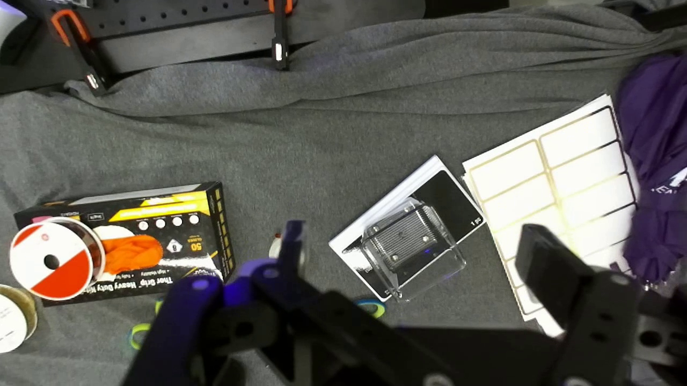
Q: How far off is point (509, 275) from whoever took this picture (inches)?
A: about 23.8 inches
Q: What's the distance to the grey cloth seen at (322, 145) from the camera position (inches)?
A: about 21.3 inches
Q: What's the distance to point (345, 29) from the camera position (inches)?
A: about 19.9 inches
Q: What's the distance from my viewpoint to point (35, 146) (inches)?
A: about 20.7 inches
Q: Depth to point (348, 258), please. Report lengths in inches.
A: about 22.8 inches
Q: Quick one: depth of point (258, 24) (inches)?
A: about 19.6 inches
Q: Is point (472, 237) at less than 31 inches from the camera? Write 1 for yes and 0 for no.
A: 1
